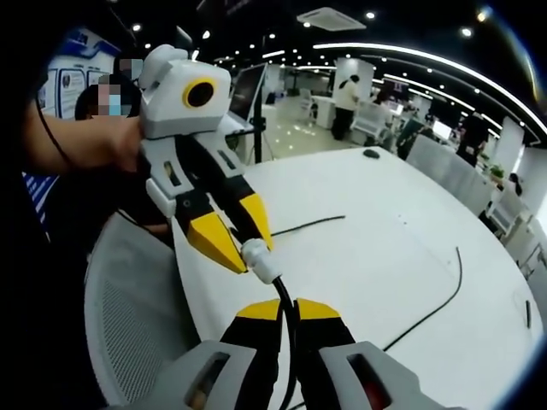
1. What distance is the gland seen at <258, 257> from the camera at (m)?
I'd say 0.126 m.
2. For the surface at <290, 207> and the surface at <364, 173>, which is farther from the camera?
The surface at <364, 173> lies farther out.
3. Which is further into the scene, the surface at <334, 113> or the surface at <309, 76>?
Looks like the surface at <309, 76>.
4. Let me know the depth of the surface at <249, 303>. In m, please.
The camera is 0.288 m from the surface at <249, 303>.
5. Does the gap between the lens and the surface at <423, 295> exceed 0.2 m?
yep
